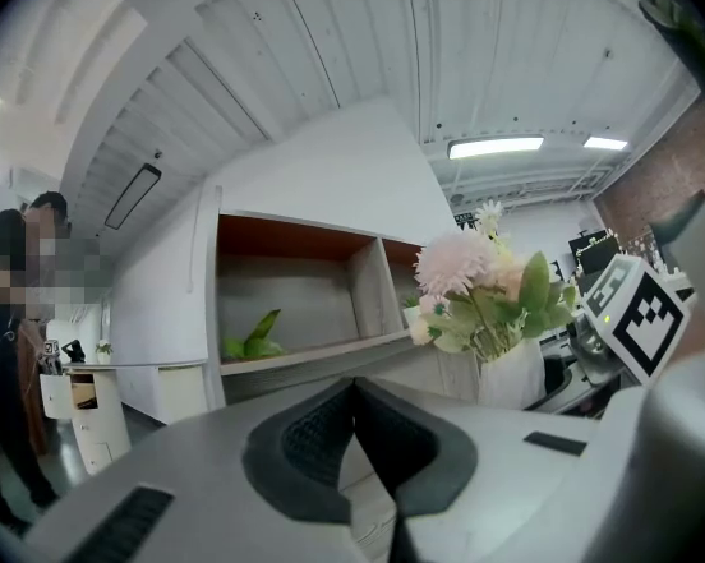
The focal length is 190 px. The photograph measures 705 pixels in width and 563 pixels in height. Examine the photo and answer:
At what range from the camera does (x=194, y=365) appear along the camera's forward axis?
0.94m

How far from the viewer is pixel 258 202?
128.4cm

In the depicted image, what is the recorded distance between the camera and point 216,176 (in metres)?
1.59

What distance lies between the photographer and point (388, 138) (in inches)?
44.36

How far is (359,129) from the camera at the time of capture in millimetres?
1213

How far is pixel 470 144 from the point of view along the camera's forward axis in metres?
1.45

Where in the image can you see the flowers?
(479, 292)

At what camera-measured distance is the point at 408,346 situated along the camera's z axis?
1.764ft

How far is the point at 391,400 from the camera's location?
78 mm

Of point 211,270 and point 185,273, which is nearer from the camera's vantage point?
point 211,270

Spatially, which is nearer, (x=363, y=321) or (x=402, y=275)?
(x=363, y=321)

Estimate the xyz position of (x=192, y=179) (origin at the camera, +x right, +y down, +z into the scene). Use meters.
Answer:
(-1.793, -1.164, 1.642)

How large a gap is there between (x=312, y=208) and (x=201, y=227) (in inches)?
46.04

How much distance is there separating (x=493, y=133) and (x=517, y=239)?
225.1cm

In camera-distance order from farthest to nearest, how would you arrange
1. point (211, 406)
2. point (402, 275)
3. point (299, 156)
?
point (299, 156)
point (211, 406)
point (402, 275)

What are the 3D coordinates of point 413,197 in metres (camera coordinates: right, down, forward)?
(0.331, -0.460, 0.982)

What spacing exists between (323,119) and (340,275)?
64.35 inches

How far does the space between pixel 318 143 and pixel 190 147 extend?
131.2cm
